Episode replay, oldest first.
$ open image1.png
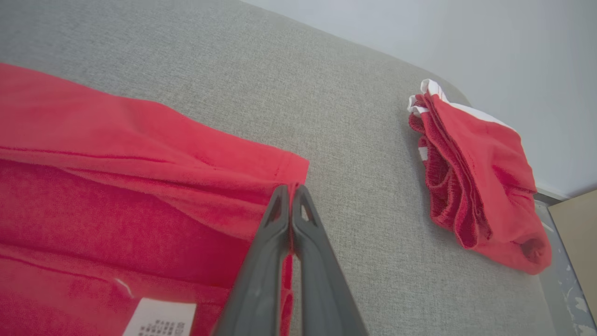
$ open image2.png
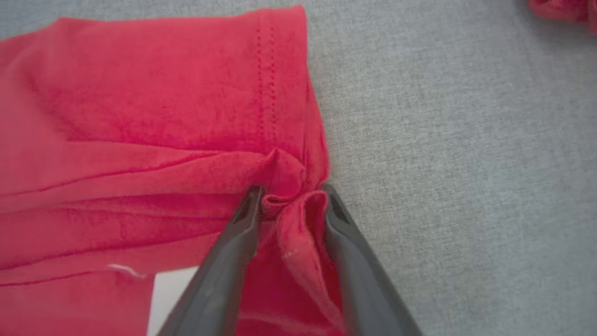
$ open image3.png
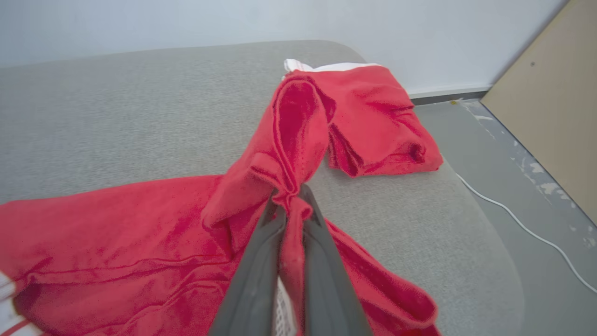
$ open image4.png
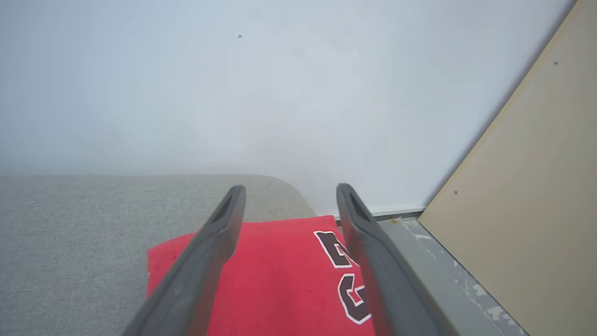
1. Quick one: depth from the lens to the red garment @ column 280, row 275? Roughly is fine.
195 mm
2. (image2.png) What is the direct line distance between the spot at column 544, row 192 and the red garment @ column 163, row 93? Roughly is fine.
177 mm
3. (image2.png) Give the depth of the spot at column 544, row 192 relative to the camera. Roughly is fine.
100 mm
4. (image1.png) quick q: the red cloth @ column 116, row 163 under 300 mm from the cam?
yes
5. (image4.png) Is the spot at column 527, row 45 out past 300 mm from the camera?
yes
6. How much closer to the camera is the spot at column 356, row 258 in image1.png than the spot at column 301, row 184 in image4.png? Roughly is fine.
503 mm
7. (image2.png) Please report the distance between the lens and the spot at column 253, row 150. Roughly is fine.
101 mm
